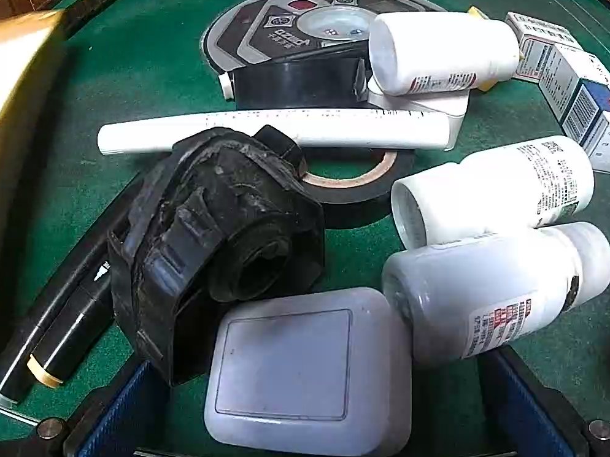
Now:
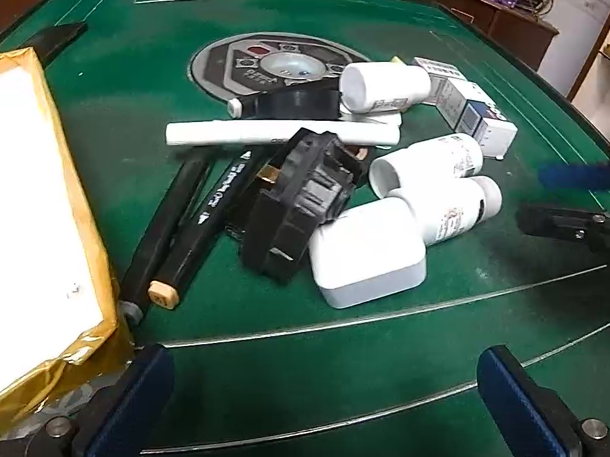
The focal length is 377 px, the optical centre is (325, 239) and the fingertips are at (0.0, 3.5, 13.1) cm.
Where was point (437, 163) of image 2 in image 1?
[508, 193]
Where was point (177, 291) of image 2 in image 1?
[53, 373]
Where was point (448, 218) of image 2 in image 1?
[498, 313]
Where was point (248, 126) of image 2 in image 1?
[207, 120]
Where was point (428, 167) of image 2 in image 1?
[488, 201]
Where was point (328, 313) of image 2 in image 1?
[223, 448]
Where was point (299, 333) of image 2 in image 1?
out of view
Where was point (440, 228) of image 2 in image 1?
[477, 331]
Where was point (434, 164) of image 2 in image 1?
[502, 194]
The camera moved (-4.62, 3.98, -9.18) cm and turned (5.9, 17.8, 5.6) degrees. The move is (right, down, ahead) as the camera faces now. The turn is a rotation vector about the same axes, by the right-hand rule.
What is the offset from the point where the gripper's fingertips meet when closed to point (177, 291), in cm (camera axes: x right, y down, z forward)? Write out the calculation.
Match in image 1: (53, 373)
Lens distortion: too large to triangulate
Estimated depth ≈ 15.3 cm
Right of the camera ≈ -6.4 cm
Down from the camera ≈ 2.2 cm
From the fingertips = (right, down, depth) - fingertips = (-6.4, 2.2, 15.3) - (0.0, 3.5, 13.1) = (-6.4, -1.3, 2.2) cm
Would closing now pinch that exact spot? no
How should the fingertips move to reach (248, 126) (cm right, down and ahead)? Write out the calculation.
Match in image 1: (207, 120)
Lens distortion: small
Corrected for the turn = (207, 120) rotated by (-5.9, -17.8, -5.6) degrees = (54, 165)
Disparity in x = 54 - 248 = -194 px
Pixels from centre = 54 - 325 = -271 px
Depth = (focal length × move right - pixels from centre × move ahead) / disparity = (377 × (-4.62) - (-271) × (-9.18)) / (-194) = (-1741.74 - 2487.78) / (-194) = -4229.52 / (-194) = 21.8 cm
Right of the camera ≈ -4.6 cm
Down from the camera ≈ -6.8 cm
From the fingertips = (right, down, depth) - fingertips = (-4.6, -6.8, 21.8) - (0.0, 3.5, 13.1) = (-4.6, -10.3, 8.7) cm
Would closing now pinch that exact spot? no
